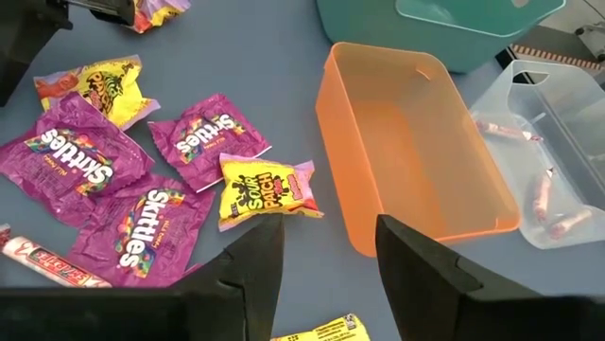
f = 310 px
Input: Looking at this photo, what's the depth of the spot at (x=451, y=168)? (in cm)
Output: 29.2 cm.
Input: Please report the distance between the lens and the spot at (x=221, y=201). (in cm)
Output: 22.3 cm.
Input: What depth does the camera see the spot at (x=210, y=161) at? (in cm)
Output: 24.5 cm.
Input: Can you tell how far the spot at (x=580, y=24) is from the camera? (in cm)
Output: 307.7 cm.
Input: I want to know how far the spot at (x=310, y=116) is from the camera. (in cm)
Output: 30.9 cm.
